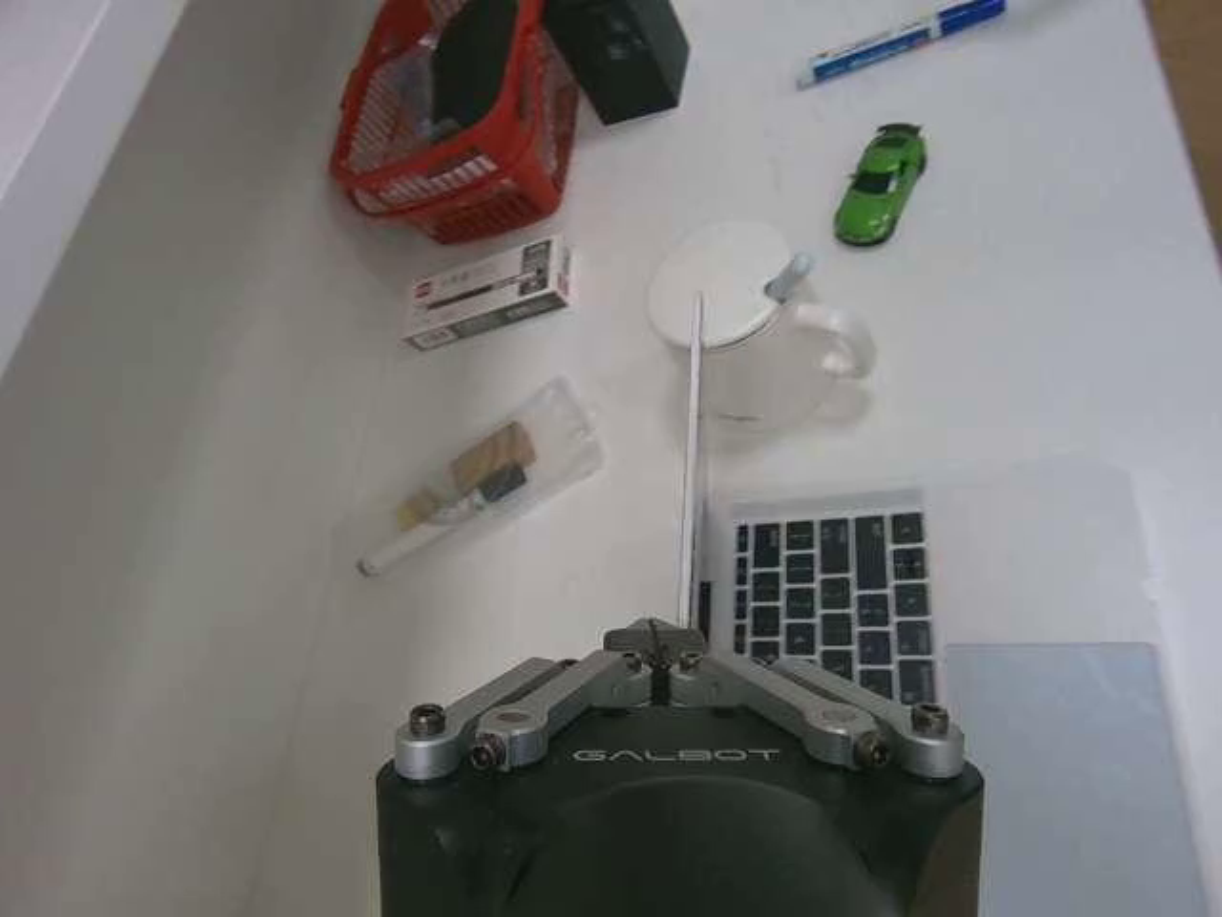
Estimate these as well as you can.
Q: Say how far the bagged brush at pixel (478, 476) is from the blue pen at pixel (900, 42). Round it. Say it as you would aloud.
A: Forty-two centimetres
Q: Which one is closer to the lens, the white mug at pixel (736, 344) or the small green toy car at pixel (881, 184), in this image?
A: The white mug
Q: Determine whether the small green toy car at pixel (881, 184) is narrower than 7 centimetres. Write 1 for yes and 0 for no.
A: 1
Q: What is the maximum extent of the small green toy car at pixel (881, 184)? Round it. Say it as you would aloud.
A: Nine centimetres
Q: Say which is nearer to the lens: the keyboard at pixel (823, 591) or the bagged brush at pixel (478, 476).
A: The keyboard
